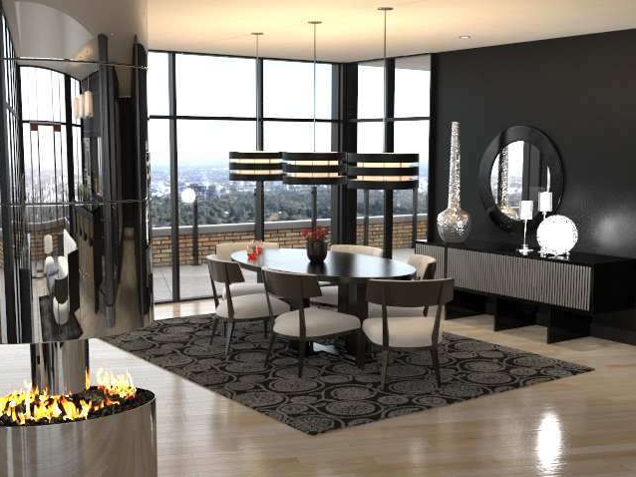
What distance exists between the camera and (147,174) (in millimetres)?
4047

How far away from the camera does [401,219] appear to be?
10179 mm

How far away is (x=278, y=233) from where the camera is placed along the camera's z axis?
1052cm

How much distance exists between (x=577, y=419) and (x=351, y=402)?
1471 millimetres

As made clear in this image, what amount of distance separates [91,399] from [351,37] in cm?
520

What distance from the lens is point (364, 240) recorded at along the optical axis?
423 inches

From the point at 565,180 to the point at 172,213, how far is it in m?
4.19

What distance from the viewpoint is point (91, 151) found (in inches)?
148

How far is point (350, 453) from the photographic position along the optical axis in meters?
4.97

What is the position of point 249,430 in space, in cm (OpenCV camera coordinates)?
(-42, 118, 536)

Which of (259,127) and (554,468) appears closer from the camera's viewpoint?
(554,468)

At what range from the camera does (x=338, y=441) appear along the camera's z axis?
5.17 m

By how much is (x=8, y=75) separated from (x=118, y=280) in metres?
0.98

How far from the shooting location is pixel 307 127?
10.6 meters

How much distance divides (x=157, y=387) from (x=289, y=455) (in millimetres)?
1720

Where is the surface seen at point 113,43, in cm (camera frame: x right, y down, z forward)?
(-88, -83, 380)

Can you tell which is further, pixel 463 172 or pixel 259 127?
pixel 259 127

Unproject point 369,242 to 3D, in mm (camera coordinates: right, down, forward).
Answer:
(622, 57, 10677)

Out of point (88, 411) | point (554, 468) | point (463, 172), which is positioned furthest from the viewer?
point (463, 172)

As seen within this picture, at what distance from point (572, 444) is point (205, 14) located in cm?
416

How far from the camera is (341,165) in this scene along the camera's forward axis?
285 inches

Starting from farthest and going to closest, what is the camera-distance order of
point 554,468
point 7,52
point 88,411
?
1. point 554,468
2. point 88,411
3. point 7,52

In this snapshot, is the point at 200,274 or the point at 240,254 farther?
the point at 200,274
